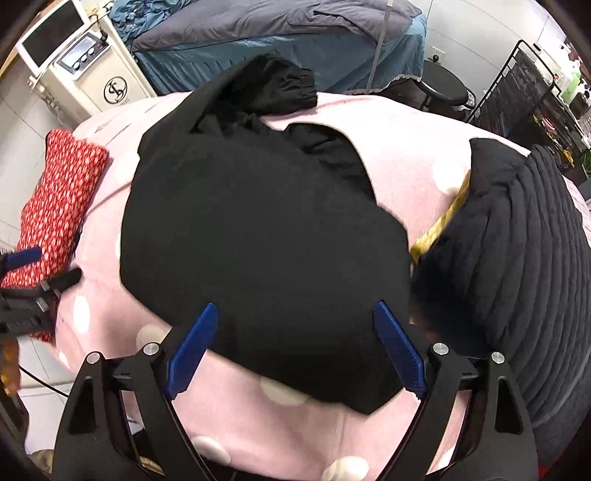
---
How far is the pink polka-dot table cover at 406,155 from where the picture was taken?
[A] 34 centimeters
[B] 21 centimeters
A
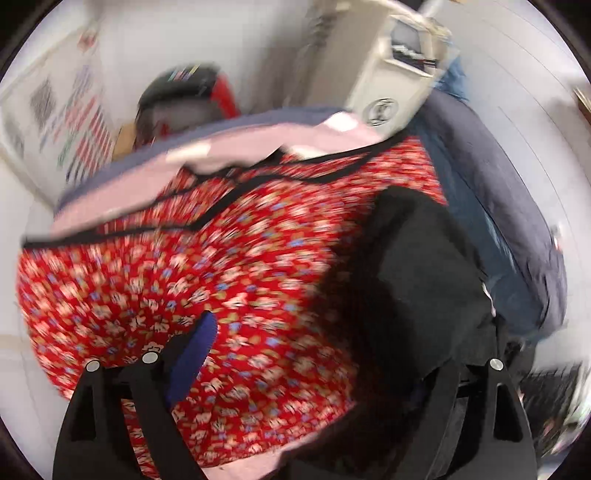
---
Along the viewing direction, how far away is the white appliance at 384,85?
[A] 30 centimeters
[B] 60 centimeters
B
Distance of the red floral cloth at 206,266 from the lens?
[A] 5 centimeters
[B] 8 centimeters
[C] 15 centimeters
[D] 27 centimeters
C
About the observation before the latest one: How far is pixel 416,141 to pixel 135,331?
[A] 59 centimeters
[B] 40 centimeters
A
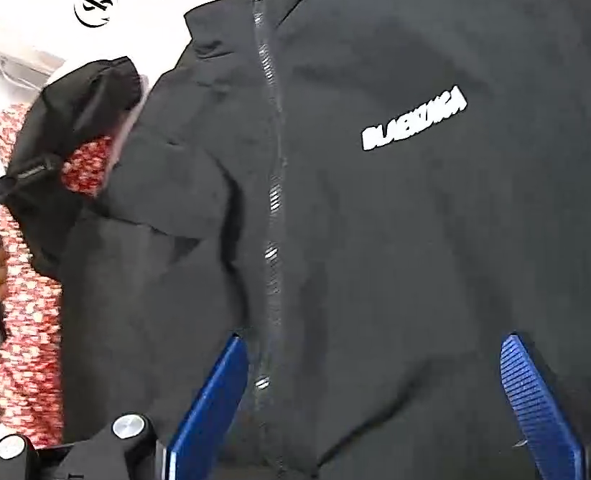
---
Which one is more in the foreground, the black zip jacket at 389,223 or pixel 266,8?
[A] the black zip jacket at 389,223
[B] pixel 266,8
A
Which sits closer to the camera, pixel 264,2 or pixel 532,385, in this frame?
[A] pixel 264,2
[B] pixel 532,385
B
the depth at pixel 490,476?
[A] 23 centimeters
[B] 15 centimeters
A
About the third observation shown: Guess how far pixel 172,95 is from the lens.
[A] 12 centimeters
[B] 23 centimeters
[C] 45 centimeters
C
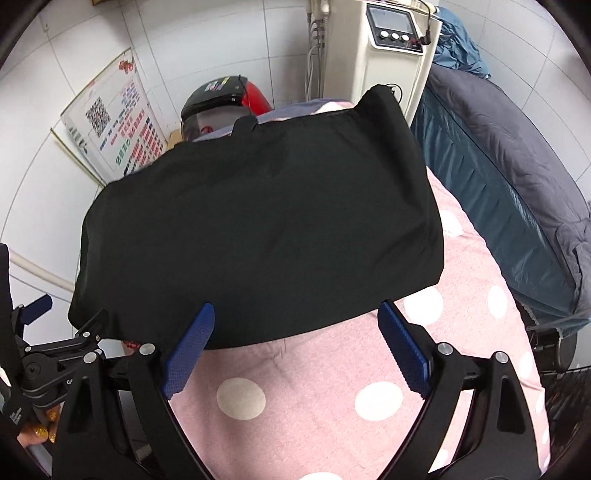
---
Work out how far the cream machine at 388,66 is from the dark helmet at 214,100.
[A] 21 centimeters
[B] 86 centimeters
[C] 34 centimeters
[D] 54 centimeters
B
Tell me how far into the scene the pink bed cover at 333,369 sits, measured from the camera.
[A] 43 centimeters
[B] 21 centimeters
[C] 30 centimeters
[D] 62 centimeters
C
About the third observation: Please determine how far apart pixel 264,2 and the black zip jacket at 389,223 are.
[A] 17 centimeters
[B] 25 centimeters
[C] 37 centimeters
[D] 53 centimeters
B
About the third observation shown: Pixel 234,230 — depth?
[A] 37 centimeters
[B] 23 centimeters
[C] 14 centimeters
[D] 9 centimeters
A
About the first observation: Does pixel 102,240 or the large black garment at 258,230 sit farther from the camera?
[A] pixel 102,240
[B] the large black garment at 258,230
A
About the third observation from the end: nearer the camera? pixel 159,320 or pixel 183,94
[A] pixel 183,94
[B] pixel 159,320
B
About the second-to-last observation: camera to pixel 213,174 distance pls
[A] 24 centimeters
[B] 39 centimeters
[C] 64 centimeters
B
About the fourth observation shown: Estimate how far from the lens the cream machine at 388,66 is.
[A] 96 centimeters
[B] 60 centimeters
B
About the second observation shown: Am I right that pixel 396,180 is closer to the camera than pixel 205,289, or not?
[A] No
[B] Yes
A
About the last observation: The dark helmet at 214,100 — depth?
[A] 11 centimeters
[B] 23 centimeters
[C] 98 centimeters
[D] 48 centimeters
C
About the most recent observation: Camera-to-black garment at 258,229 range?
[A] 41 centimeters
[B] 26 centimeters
B
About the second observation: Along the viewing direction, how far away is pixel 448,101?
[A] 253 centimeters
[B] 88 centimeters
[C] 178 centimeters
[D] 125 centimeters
B
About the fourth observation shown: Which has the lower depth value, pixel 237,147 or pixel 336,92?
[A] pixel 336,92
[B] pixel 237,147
B
